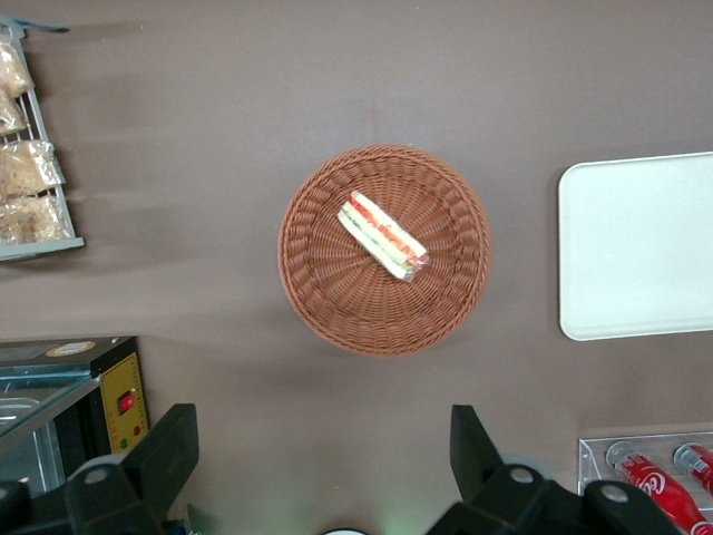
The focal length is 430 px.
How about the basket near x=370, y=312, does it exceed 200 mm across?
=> yes
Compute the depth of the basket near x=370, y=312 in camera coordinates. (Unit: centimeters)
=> 65.3
